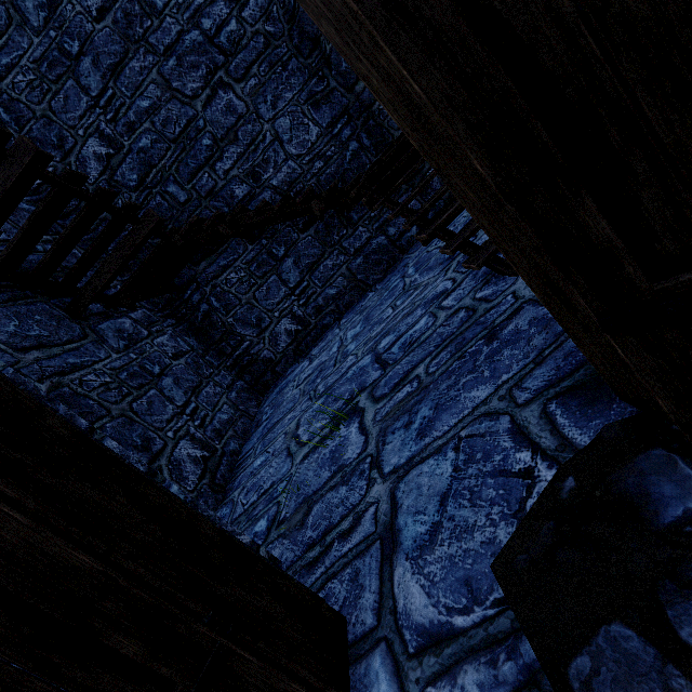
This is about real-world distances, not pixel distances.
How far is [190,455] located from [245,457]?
819 millimetres

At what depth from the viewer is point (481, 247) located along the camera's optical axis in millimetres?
3414

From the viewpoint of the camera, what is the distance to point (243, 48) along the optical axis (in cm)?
652

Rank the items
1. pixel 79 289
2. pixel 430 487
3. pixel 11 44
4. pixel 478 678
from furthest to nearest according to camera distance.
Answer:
pixel 11 44
pixel 79 289
pixel 430 487
pixel 478 678

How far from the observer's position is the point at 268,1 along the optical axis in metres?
6.29

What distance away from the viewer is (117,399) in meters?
4.70

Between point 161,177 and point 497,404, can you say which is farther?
point 161,177

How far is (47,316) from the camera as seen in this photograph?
483cm

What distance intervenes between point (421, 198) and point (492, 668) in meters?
7.64

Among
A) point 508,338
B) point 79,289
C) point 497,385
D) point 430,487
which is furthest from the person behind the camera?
point 79,289

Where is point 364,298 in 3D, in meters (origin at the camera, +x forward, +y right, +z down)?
(7.48, 0.41, -1.02)

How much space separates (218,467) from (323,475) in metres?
2.85

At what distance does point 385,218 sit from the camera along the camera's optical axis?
749 centimetres

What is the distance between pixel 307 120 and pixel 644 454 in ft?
25.2

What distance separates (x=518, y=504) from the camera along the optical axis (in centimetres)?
151

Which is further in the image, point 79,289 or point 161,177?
point 161,177

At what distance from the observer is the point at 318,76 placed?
6.71 metres

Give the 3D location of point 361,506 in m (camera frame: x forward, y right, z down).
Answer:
(2.33, 0.11, 1.08)

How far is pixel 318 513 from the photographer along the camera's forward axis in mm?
2678

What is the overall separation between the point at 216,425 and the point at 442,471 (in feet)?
16.0

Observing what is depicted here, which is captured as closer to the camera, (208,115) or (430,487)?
(430,487)

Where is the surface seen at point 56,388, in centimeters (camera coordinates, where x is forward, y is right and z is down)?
(411, -344, 51)

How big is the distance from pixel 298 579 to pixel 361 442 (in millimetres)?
1082
